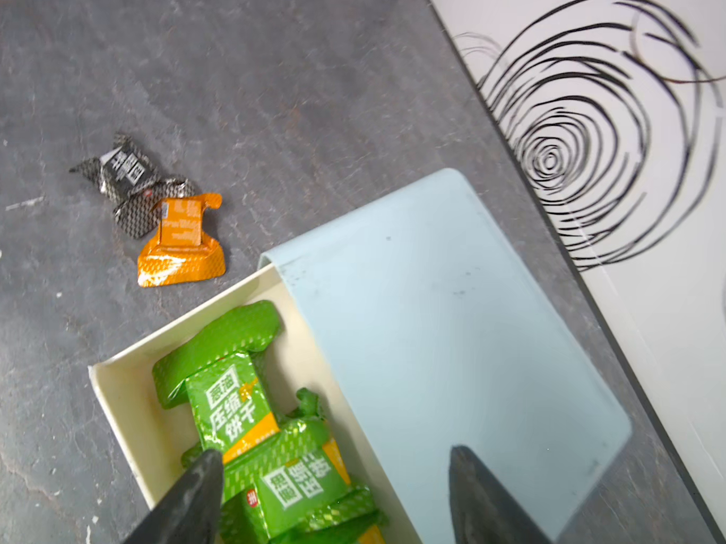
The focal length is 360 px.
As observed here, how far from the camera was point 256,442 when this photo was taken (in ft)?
0.509

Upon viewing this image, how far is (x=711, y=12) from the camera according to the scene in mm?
358

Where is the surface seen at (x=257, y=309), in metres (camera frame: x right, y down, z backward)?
(-0.060, 0.019, -0.197)

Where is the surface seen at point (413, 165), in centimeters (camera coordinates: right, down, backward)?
(6.0, -12.3, -43.8)

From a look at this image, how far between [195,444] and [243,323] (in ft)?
0.192

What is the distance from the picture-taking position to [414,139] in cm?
45.4

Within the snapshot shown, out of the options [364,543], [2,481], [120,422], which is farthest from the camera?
[2,481]

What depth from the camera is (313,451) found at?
0.172 m

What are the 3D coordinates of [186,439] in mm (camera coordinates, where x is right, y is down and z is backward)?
(-87, 77, -173)

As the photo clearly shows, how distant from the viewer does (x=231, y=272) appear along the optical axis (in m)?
0.314

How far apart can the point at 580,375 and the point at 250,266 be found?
0.257 m

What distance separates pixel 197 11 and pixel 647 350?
66.7 cm

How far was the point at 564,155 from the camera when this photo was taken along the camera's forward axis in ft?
1.625

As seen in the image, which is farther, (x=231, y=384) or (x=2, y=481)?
(x=2, y=481)

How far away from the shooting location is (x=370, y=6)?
1.684 ft

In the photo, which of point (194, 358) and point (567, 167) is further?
point (567, 167)

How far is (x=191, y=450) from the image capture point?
170 millimetres

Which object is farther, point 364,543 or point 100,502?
point 100,502

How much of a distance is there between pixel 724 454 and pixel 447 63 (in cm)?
55.8

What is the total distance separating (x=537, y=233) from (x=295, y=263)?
0.405 metres

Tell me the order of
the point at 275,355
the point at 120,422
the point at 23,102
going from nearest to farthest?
the point at 120,422 → the point at 275,355 → the point at 23,102

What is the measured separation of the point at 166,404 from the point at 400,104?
42.3 centimetres

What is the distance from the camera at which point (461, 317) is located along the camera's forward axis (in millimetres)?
185
